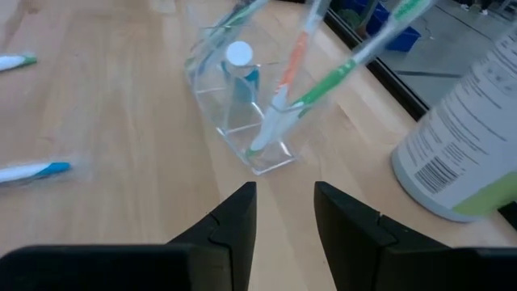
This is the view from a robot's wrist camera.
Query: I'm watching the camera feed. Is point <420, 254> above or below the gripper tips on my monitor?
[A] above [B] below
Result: B
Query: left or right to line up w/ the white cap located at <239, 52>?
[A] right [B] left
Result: B
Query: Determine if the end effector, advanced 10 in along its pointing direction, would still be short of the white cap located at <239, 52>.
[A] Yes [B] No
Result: B
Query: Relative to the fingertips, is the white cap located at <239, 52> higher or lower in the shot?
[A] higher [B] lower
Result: A
